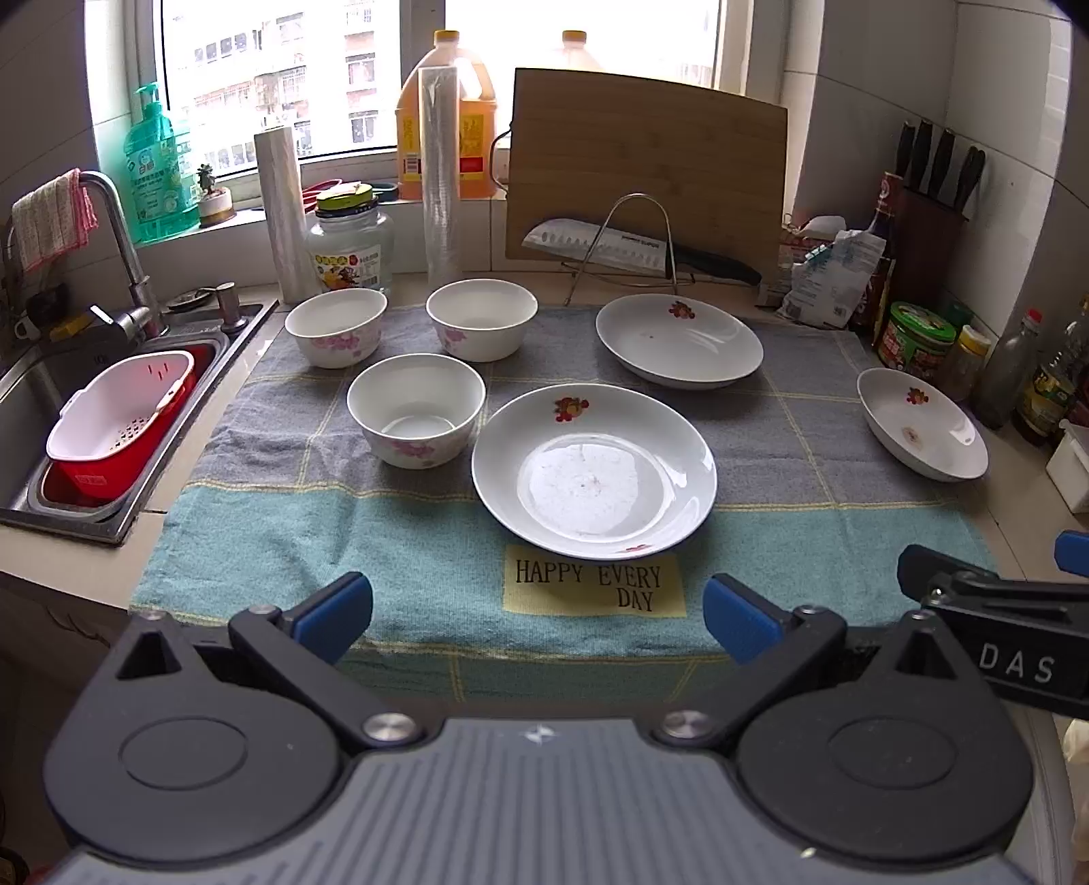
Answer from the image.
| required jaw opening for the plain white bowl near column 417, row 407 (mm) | 104 |
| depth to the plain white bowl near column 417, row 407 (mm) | 433 |
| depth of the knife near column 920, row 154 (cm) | 48.5 |
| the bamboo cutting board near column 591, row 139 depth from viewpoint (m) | 0.524 |
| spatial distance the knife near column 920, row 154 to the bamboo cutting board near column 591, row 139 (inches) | 19.8 |
